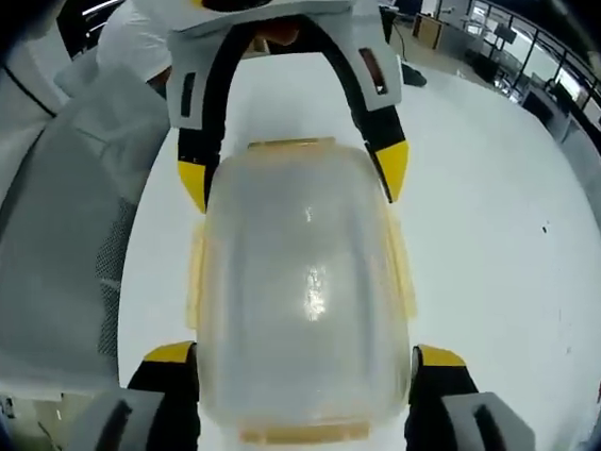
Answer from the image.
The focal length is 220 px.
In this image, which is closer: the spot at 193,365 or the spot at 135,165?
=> the spot at 193,365
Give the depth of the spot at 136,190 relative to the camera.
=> 0.257 meters
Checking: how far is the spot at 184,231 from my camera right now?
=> 0.209 meters
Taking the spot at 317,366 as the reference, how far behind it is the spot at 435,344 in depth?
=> 0.060 meters
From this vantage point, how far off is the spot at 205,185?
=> 0.141 meters
